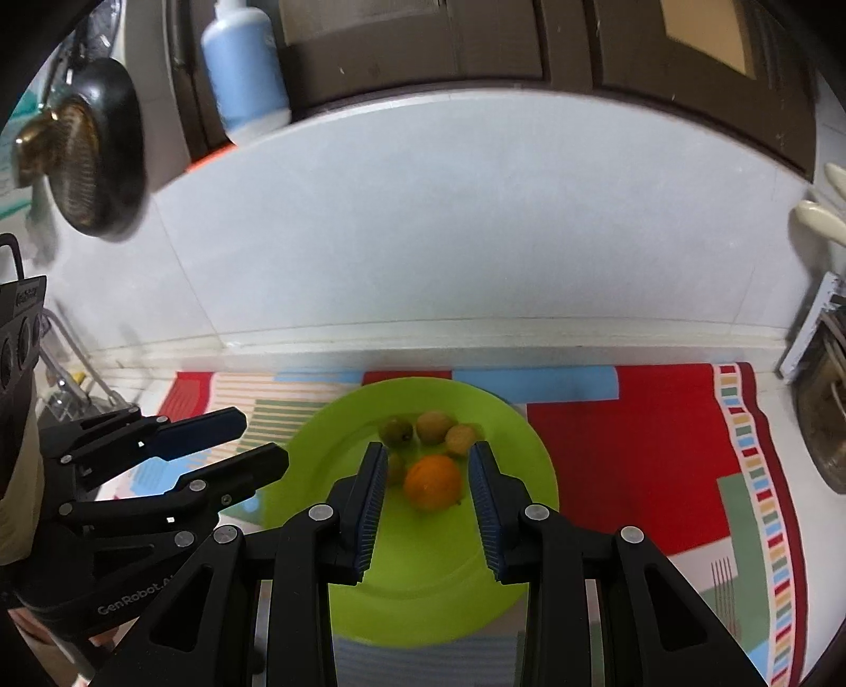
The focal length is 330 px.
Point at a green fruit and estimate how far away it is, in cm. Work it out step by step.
Position in the image: (397, 430)
Edge pixels: (378, 432), (413, 432)
Size in pixels = 413 - 378 = 35 px
Physical size ~ 2.7 cm
Depth = focal length * physical size / size in pixels = 330 * 2.7 / 35 = 25.5 cm
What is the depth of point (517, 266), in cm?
24.0
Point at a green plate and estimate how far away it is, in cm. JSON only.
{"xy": [427, 587], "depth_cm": 17.5}
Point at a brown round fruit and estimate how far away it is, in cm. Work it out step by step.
Position in the image: (433, 425)
Edge pixels: (422, 442), (442, 412)
Size in pixels = sqrt((442 - 422)**2 + (442 - 412)**2) = 36 px
Physical size ~ 2.8 cm
Depth = focal length * physical size / size in pixels = 330 * 2.8 / 36 = 25.7 cm
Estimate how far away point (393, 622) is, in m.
0.153
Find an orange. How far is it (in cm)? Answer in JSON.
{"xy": [433, 480], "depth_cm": 20.2}
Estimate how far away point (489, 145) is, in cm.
17.7
